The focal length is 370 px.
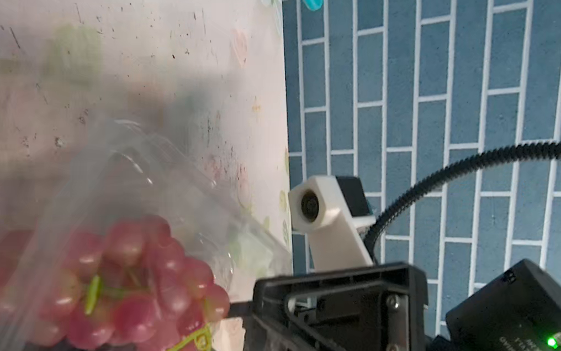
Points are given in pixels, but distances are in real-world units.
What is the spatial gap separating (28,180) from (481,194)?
1.795 feet

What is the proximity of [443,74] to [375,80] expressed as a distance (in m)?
0.089

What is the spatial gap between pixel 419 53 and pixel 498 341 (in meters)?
0.418

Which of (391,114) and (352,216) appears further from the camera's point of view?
(391,114)

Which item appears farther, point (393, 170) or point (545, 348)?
point (393, 170)

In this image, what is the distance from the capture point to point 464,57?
0.529 m

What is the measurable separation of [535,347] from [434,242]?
0.383 m

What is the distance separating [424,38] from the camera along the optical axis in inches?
21.32

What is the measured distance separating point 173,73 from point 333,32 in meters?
0.362

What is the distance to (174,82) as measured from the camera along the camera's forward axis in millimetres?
279

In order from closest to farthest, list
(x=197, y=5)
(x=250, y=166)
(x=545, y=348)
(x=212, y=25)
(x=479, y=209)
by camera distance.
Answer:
1. (x=545, y=348)
2. (x=197, y=5)
3. (x=212, y=25)
4. (x=250, y=166)
5. (x=479, y=209)

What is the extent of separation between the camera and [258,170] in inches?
17.27

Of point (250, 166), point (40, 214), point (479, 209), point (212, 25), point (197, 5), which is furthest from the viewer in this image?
point (479, 209)

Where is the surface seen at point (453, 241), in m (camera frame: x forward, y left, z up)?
(0.562, -0.252, -0.096)

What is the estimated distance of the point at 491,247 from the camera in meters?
0.546

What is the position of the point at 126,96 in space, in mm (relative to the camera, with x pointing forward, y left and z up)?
(228, 96, 44)

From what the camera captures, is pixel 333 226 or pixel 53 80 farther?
pixel 333 226

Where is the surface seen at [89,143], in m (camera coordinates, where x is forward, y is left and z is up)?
(0.197, 0.105, 0.015)

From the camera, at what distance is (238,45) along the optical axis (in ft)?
1.273

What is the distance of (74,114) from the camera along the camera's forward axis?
0.628 ft

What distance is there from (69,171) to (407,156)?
18.99 inches

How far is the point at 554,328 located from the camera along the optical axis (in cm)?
19.6

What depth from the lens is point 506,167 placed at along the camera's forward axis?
0.528 meters
